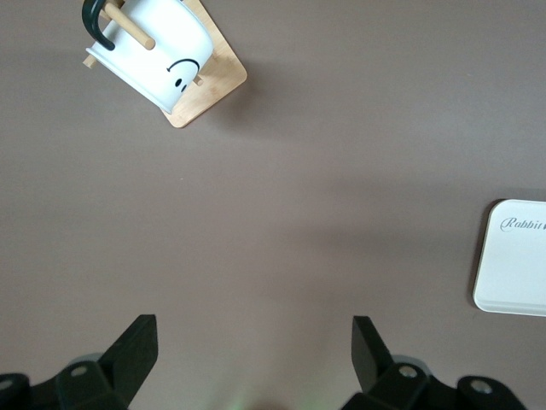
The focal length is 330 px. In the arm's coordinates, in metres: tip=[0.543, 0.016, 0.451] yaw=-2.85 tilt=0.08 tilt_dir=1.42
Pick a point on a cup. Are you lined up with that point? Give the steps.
Cup: at (162, 72)
Going straight down, the gripper lands at: (279, 202)
Gap right in the picture ≈ -0.100 m
Gap up in the picture ≈ 0.166 m
Picture right, in the arm's axes = (cos(yaw), sin(yaw)) = (cos(-2.85), sin(-2.85)) = (-0.958, -0.287)
Picture up, in the arm's axes = (-sin(yaw), cos(yaw)) = (0.287, -0.958)
Move = gap right × picture right + gap up × picture up = -0.100 × (-0.958, -0.287) + 0.166 × (0.287, -0.958) = (0.143, -0.130) m
New position = tip + move = (0.543, 0.016) + (0.143, -0.130) = (0.686, -0.114) m
Distance to move = √(0.143² + (-0.130)²) = 0.193 m
Lined up (within 0.02 m)? 0.193 ≥ 0.02, so no
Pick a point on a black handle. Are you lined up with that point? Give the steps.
Black handle: at (90, 21)
Going straight down, the gripper lands at: (279, 202)
Gap right in the picture ≈ -0.143 m
Gap up in the picture ≈ 0.198 m
Picture right, in the arm's axes = (cos(yaw), sin(yaw)) = (cos(-2.85), sin(-2.85)) = (-0.958, -0.287)
Picture up, in the arm's axes = (-sin(yaw), cos(yaw)) = (0.287, -0.958)
Move = gap right × picture right + gap up × picture up = -0.143 × (-0.958, -0.287) + 0.198 × (0.287, -0.958) = (0.194, -0.149) m
New position = tip + move = (0.543, 0.016) + (0.194, -0.149) = (0.737, -0.133) m
Distance to move = √(0.194² + (-0.149)²) = 0.245 m
Lined up (within 0.02 m)? 0.245 ≥ 0.02, so no
